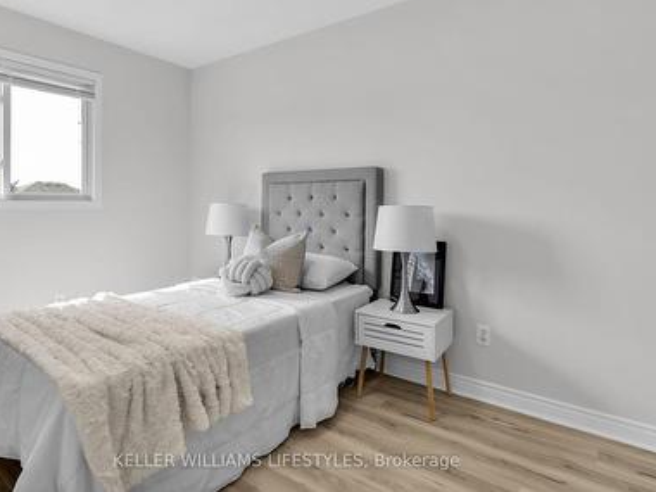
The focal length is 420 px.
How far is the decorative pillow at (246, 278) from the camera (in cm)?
261.9
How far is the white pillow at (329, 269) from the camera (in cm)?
282.8
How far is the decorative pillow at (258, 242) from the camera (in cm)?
323.8
